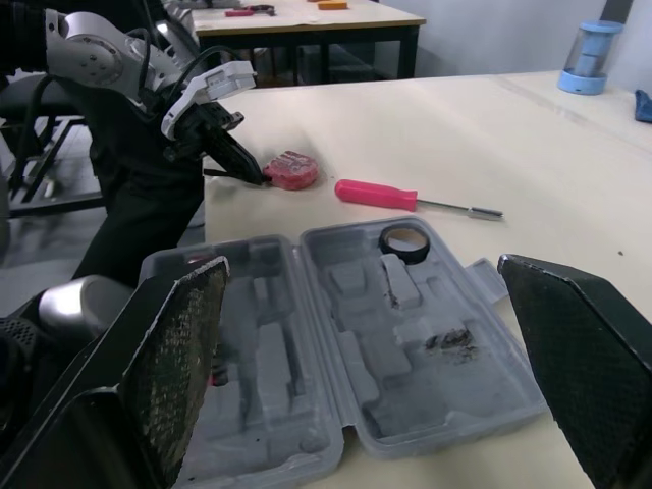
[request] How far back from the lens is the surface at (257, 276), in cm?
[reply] ~33cm
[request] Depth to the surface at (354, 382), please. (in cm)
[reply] ~24cm
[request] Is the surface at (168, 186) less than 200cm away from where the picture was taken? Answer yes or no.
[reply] Yes
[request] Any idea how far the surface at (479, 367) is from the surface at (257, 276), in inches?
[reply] ~7in
